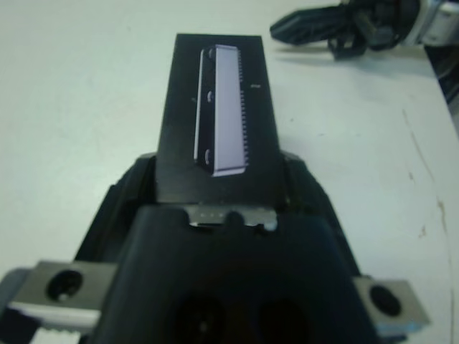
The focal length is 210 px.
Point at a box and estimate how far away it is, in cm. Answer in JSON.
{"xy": [219, 157], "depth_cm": 9.4}
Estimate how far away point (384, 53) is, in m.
0.261
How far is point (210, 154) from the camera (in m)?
0.095
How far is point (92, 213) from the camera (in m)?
0.179
